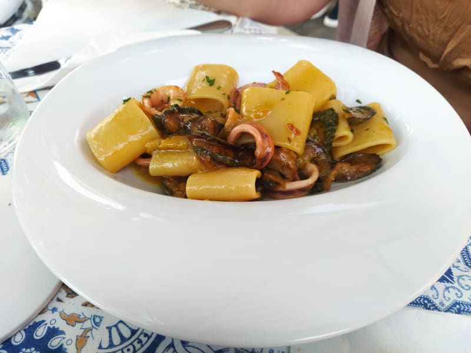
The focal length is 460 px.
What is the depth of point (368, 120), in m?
0.282
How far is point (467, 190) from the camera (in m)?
0.227
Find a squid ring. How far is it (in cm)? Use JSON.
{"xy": [298, 184], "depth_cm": 25.5}
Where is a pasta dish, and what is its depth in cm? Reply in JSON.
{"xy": [244, 135], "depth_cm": 25.7}
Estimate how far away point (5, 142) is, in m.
0.297
